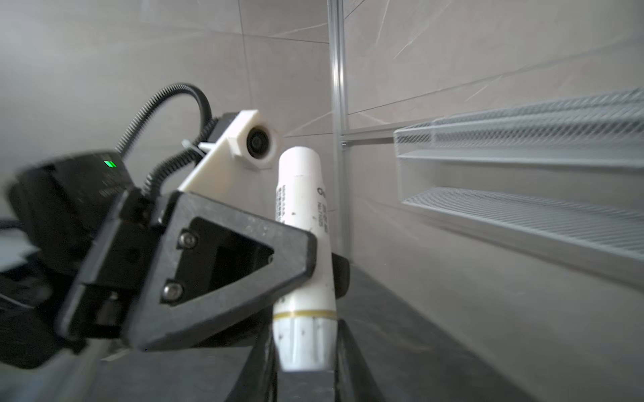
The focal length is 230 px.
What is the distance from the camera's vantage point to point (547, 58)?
31.7 centimetres

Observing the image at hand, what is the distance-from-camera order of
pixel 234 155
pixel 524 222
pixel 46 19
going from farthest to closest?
pixel 46 19 → pixel 524 222 → pixel 234 155

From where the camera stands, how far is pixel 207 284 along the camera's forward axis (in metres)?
0.106

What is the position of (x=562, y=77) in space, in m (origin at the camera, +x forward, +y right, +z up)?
(0.307, 0.346, 0.158)

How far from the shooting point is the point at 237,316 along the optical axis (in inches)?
3.28

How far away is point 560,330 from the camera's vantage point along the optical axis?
349 millimetres

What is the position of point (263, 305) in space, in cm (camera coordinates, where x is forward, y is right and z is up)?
(8.2, -1.6, -3.6)

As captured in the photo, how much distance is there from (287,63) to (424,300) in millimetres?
725

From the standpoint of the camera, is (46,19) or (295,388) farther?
(46,19)

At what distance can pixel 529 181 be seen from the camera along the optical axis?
35.5cm

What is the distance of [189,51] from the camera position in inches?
22.19

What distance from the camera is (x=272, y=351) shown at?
72 millimetres

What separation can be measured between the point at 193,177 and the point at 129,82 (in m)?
0.566

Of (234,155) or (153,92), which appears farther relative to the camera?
(153,92)

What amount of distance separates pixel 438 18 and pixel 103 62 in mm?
711

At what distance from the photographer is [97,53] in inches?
19.39

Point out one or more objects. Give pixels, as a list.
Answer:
- gold ring (305,314)

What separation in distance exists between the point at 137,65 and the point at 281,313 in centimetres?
67.9
